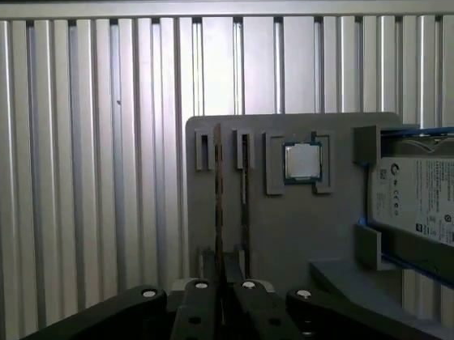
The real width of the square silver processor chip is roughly 3.3 centimeters.
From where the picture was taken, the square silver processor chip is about 29.1 centimeters away.
